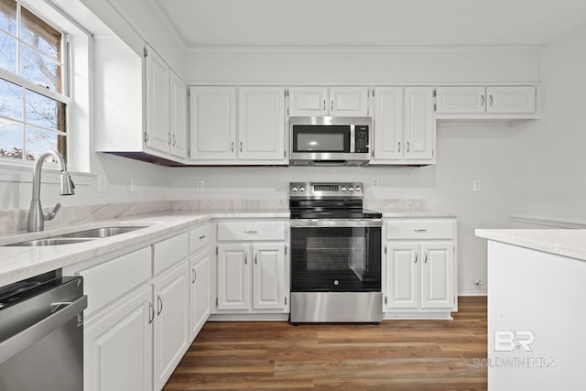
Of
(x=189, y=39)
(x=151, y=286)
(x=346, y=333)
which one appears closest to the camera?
(x=151, y=286)

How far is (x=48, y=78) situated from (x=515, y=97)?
3.73 m

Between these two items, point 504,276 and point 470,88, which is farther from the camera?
point 470,88

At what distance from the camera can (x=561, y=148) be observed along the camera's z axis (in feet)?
9.77

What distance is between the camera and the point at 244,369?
2.02m

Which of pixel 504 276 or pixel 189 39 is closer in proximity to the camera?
pixel 504 276

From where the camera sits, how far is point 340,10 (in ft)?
8.25

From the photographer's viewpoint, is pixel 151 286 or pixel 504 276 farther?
pixel 151 286

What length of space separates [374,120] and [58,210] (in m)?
2.52

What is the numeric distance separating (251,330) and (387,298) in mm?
1170

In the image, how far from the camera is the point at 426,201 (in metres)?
3.44

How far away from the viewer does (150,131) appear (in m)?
2.27

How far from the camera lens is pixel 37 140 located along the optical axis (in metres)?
1.81

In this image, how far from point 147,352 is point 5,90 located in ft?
4.68

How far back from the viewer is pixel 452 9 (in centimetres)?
251

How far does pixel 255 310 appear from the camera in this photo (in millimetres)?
2766

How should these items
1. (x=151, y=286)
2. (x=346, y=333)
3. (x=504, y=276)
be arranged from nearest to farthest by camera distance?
1. (x=504, y=276)
2. (x=151, y=286)
3. (x=346, y=333)

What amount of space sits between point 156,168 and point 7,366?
2.51 metres

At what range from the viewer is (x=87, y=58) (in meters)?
2.07

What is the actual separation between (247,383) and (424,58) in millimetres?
3092

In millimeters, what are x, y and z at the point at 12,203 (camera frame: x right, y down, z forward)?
(-1277, 37, 1494)

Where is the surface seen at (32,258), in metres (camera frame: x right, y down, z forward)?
(-0.70, 0.17, 0.88)

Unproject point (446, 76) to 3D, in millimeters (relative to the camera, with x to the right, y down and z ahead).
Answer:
(1462, -1135, 3131)
